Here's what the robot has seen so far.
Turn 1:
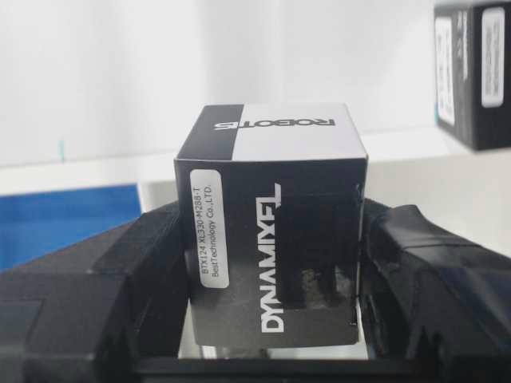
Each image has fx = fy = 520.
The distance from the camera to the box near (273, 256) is 12.4 centimeters.
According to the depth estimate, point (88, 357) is 7.0 centimeters from the camera.
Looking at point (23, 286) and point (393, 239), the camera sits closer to point (23, 286).
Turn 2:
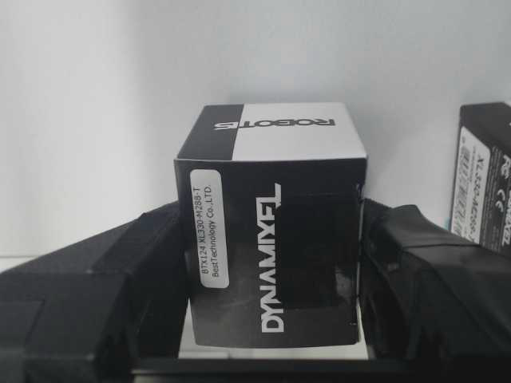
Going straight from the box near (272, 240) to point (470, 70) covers 10.0 centimeters.
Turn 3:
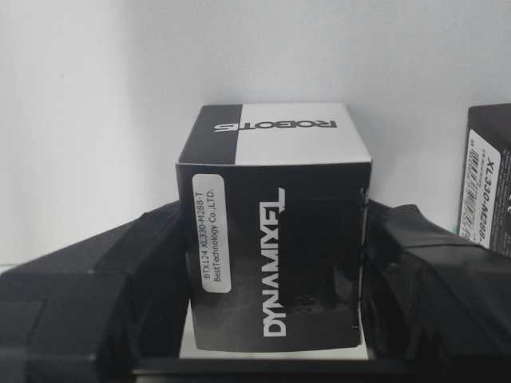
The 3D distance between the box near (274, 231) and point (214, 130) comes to 3.6 centimeters.
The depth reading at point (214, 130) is 14.5 centimeters.
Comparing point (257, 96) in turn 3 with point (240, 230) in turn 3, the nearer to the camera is point (240, 230) in turn 3.
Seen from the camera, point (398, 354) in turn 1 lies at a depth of 10.9 centimeters.
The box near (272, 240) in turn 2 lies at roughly 12.6 centimeters from the camera.
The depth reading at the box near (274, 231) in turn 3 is 12.8 centimeters.
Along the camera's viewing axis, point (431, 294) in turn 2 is 8.3 centimeters out.
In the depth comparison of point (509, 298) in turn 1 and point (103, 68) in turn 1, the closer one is point (509, 298) in turn 1.
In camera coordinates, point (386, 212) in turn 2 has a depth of 12.9 centimeters.
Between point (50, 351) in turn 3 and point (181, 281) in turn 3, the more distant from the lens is point (181, 281) in turn 3.
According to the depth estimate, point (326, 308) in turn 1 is 13.2 centimeters from the camera.
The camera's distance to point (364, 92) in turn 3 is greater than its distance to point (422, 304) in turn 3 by 8.5 centimeters.
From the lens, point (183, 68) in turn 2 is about 17.8 centimeters away.
